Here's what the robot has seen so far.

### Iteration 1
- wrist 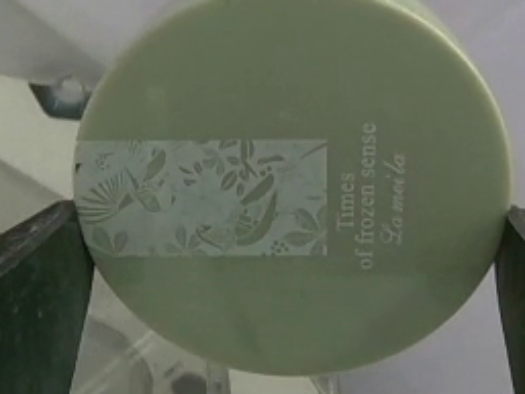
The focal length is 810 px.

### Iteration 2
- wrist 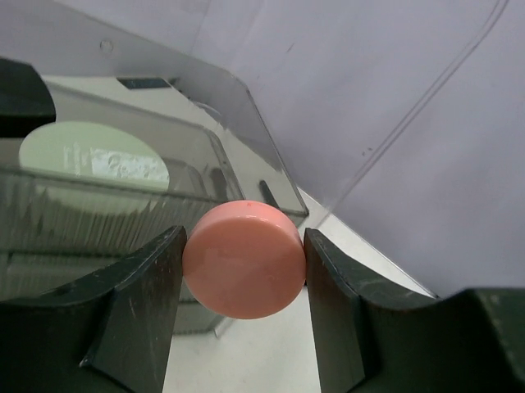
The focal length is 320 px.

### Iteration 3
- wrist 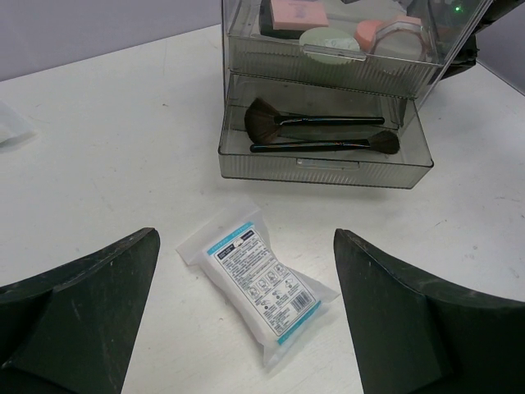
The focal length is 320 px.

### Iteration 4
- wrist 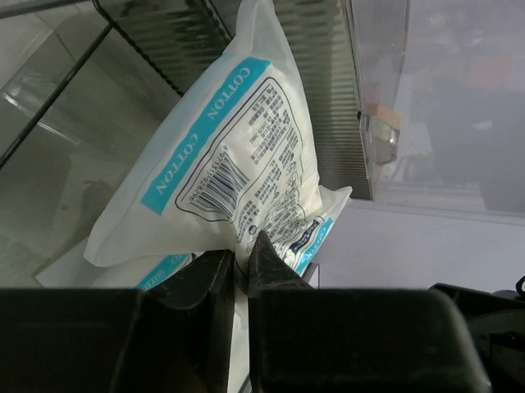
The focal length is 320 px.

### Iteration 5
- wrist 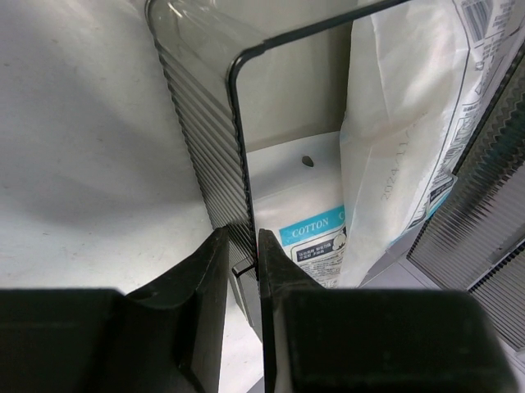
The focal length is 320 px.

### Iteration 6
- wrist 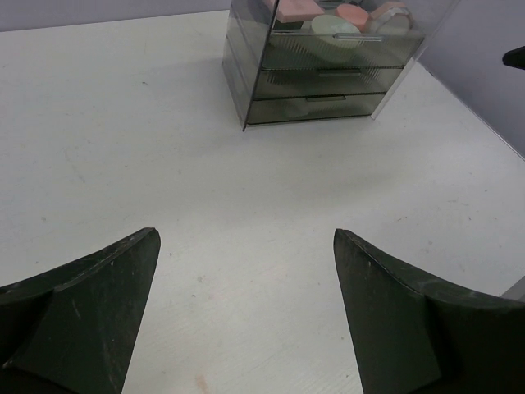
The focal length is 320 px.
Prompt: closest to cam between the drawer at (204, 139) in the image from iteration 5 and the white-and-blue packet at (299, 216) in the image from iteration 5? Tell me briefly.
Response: The drawer sits closer.

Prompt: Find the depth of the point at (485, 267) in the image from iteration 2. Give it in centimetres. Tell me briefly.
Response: Looks like 55.1 cm.

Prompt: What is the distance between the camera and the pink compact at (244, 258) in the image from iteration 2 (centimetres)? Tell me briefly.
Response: Around 13.3 cm.

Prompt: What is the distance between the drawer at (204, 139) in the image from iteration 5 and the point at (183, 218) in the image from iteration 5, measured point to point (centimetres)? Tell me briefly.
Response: Roughly 6.3 cm in a straight line.

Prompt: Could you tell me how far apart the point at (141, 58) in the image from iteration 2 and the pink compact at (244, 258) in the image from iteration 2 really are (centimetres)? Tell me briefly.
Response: Around 56.3 cm, point to point.

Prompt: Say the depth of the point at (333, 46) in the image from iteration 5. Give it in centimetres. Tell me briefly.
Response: Depth: 13.8 cm.

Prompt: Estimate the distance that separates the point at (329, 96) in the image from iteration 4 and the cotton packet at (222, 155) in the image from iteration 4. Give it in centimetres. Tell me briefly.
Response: It's about 11.6 cm.

